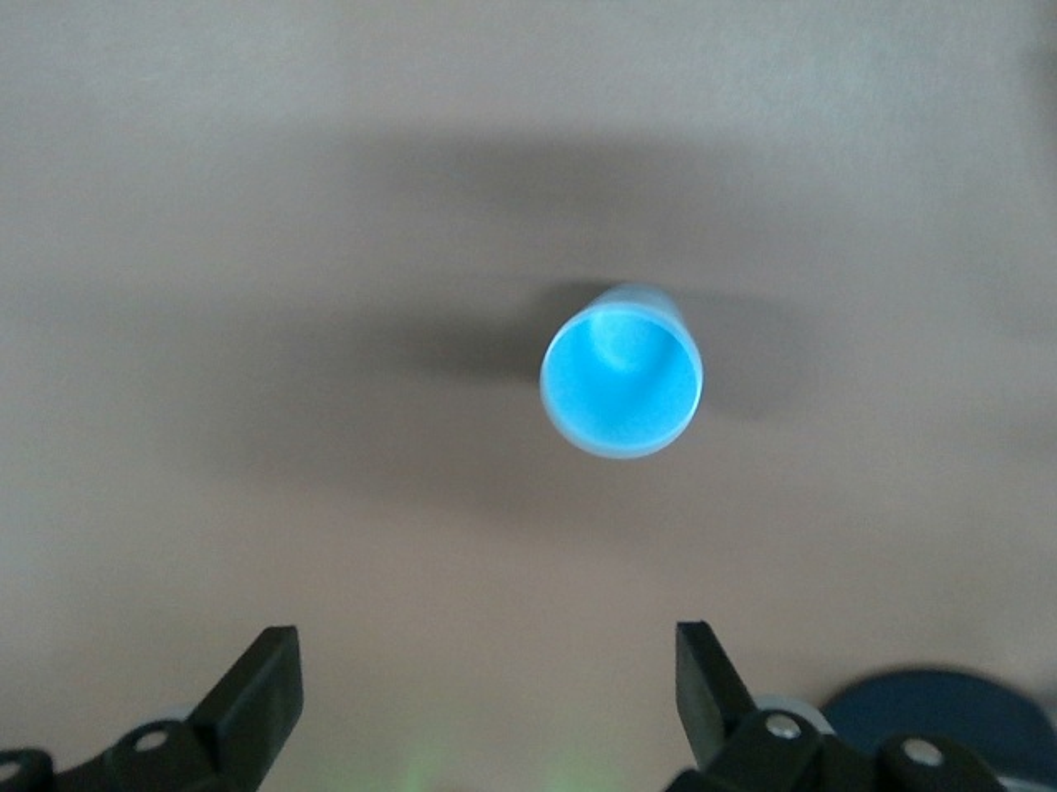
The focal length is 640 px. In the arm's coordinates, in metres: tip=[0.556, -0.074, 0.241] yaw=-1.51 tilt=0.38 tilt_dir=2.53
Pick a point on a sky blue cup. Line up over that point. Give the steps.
Sky blue cup: pixel (621, 375)
Spot straight below the gripper: (608, 338)
Gap right in the picture ≈ 0.010 m
Gap up in the picture ≈ -0.023 m
Picture right, in the arm's axes = (cos(yaw), sin(yaw)) = (cos(-1.51), sin(-1.51)) = (0.061, -0.998)
Picture up, in the arm's axes = (-sin(yaw), cos(yaw)) = (0.998, 0.061)
Move = gap right × picture right + gap up × picture up = 0.010 × (0.061, -0.998) + (-0.023) × (0.998, 0.061) = (-0.022, -0.011) m
Target = tip + move = (0.556, -0.074) + (-0.022, -0.011) = (0.534, -0.085) m
Distance to move = √((-0.022)² + (-0.011)²) = 0.025 m
Lined up to begin with (within 0.02 m)? 0.025 ≥ 0.02, so no
